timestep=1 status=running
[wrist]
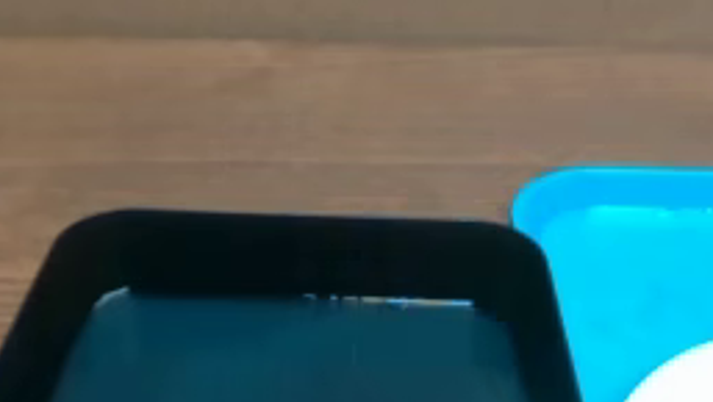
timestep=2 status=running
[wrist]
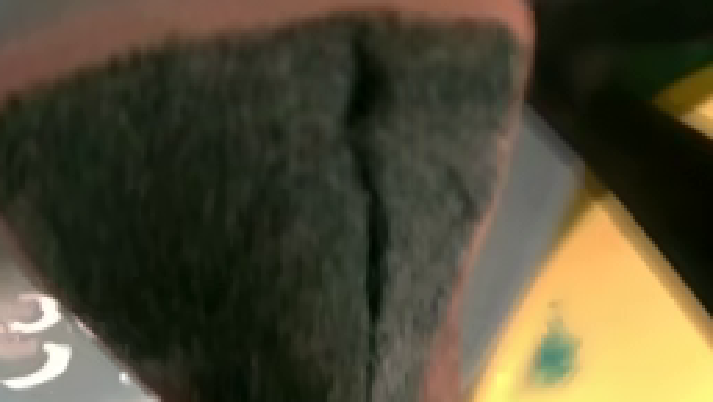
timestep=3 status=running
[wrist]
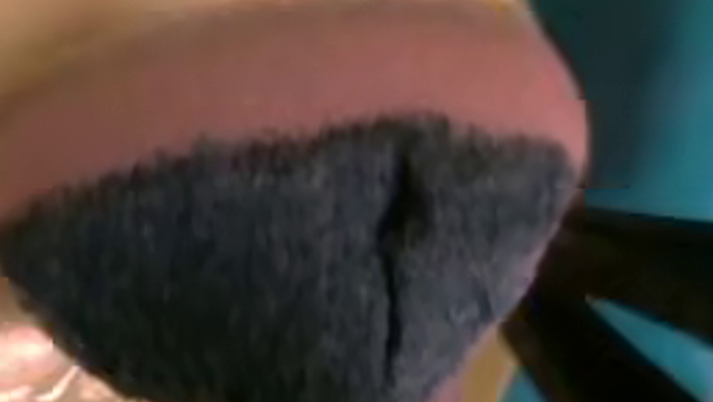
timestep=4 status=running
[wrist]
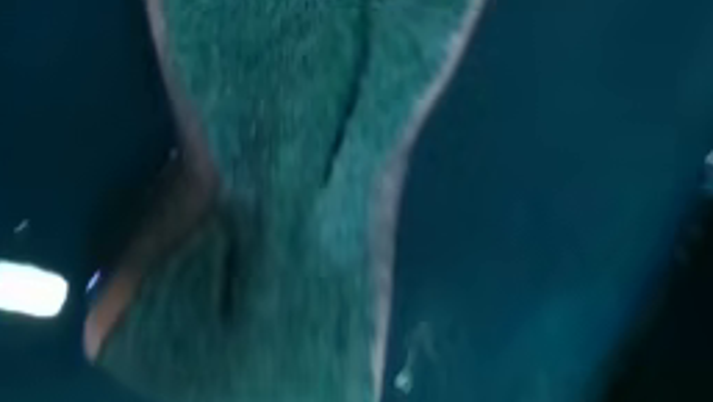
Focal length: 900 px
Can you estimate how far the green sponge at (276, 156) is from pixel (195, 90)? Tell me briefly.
approx 1.6 cm
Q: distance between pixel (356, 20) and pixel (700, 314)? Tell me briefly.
Roughly 9.5 cm in a straight line.
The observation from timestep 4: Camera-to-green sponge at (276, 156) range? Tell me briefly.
Close to 14.1 cm.
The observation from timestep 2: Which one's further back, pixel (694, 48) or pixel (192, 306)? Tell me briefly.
The farther one is pixel (694, 48).
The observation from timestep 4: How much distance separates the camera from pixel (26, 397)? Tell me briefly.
I'd say 18.3 cm.
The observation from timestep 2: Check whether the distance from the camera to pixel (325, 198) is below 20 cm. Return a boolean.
true
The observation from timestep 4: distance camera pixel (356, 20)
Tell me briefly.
Around 13.3 cm.
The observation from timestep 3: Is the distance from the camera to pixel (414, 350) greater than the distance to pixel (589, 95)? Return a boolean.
false
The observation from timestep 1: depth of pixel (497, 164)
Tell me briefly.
48.1 cm from the camera.
